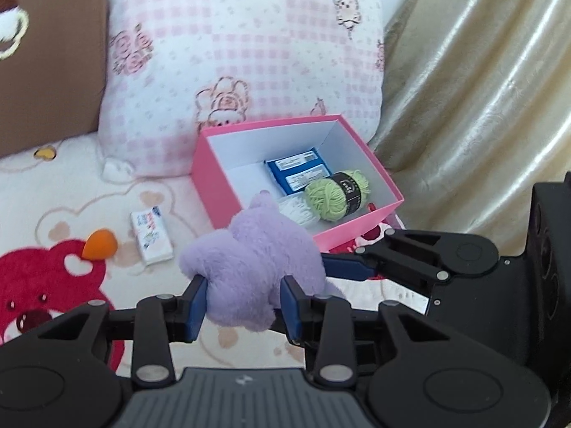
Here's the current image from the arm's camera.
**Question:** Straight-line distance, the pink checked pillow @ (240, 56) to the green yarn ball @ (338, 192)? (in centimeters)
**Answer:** about 27.8cm

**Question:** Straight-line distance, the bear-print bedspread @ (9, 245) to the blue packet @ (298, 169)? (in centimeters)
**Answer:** about 50.4cm

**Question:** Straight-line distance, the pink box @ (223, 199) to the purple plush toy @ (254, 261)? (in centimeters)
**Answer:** about 26.6cm

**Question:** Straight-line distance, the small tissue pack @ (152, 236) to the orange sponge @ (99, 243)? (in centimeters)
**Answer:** about 7.6cm

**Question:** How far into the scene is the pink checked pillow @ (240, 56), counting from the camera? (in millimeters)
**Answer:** about 479mm

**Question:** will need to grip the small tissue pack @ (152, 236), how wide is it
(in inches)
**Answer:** about 1.8in

